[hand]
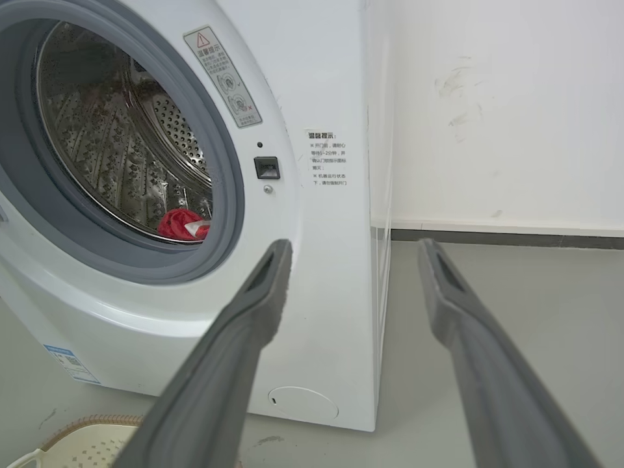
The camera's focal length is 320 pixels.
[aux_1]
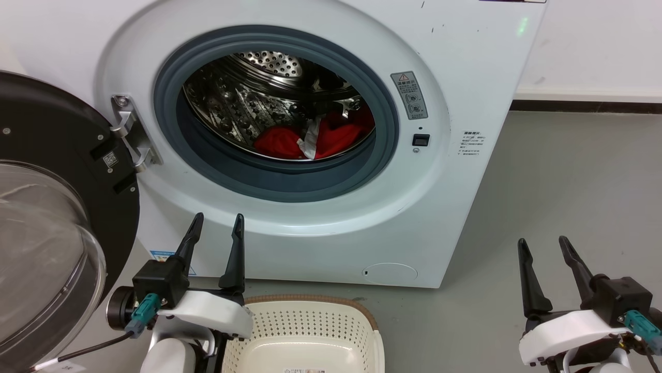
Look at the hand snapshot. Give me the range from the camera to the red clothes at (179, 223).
21.8 inches
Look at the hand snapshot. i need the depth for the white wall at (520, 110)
27.4 inches
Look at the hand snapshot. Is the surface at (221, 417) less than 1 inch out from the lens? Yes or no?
no
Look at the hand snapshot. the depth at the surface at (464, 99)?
28.5 inches
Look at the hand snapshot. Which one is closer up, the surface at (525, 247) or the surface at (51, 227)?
the surface at (51, 227)
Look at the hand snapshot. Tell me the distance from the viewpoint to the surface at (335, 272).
13.3 inches
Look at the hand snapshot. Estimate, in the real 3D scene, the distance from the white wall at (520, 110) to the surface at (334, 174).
26.6 inches
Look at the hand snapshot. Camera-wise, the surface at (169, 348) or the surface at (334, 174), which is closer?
the surface at (334, 174)
